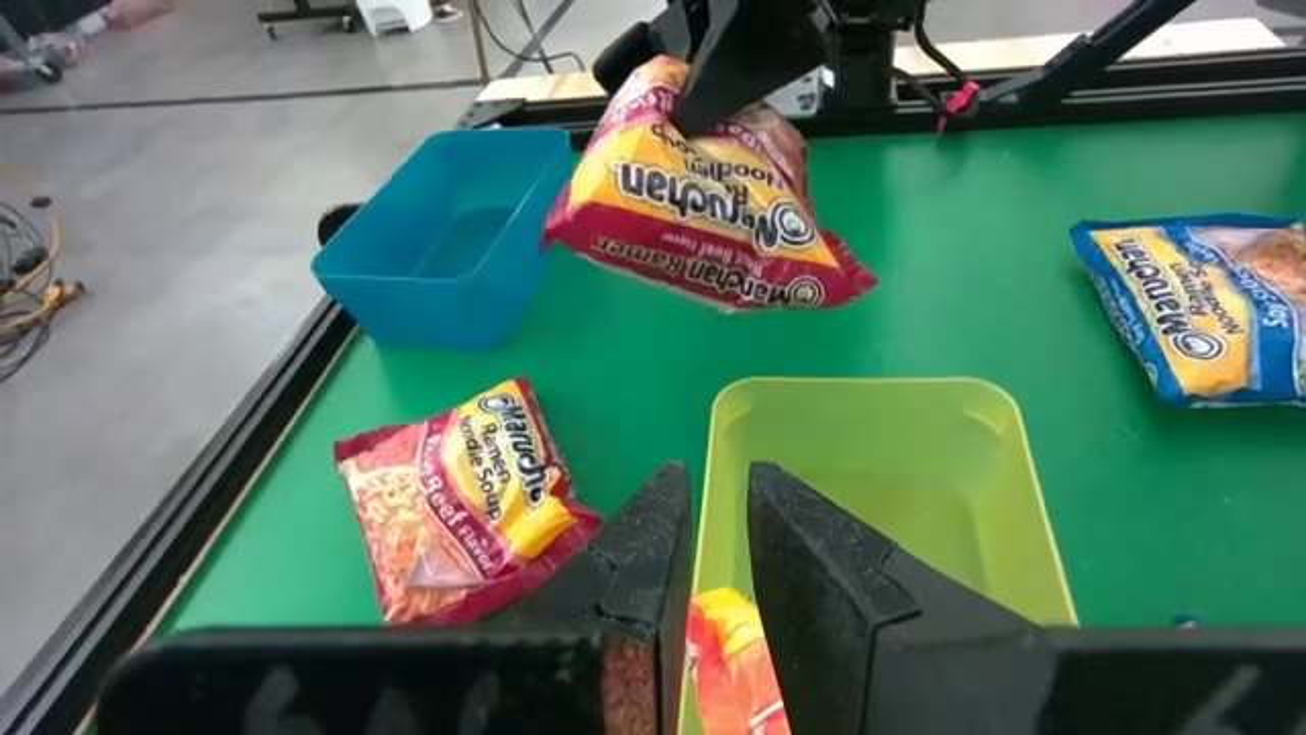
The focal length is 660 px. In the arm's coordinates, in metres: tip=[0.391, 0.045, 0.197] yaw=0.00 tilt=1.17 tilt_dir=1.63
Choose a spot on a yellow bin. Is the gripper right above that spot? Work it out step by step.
Yellow bin: at (909, 448)
Where the gripper would land: below the image
Gap right in the image ~ 0.084 m
Gap up in the image ~ 0.136 m
Image right, in the arm's axes = (cos(yaw), sin(yaw)) = (cos(0.00), sin(0.00)) = (1.000, 0.000)
Image up, in the arm's axes = (-sin(yaw), cos(yaw)) = (0.000, 1.000)
Move = gap right * image right + gap up * image up = 0.084 * (1.000, 0.000) + 0.136 * (0.000, 1.000) = (0.084, 0.136) m
Goal = tip + move = (0.391, 0.045) + (0.084, 0.136) = (0.475, 0.181) m
Distance to move = sqrt(0.084**2 + 0.136**2) = 0.160 m
Lined up (within 0.02 m)? 0.160 >= 0.02, so no
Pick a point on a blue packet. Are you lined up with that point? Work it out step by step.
Blue packet: at (1198, 276)
Where the gripper would land: below the image
Gap right in the image ~ 0.258 m
Gap up in the image ~ 0.225 m
Image right, in the arm's axes = (cos(yaw), sin(yaw)) = (cos(0.00), sin(0.00)) = (1.000, 0.000)
Image up, in the arm's axes = (-sin(yaw), cos(yaw)) = (0.000, 1.000)
Move = gap right * image right + gap up * image up = 0.258 * (1.000, 0.000) + 0.225 * (0.000, 1.000) = (0.258, 0.225) m
Goal = tip + move = (0.391, 0.045) + (0.258, 0.225) = (0.649, 0.270) m
Distance to move = sqrt(0.258**2 + 0.225**2) = 0.342 m
Lined up (within 0.02 m)? 0.342 >= 0.02, so no
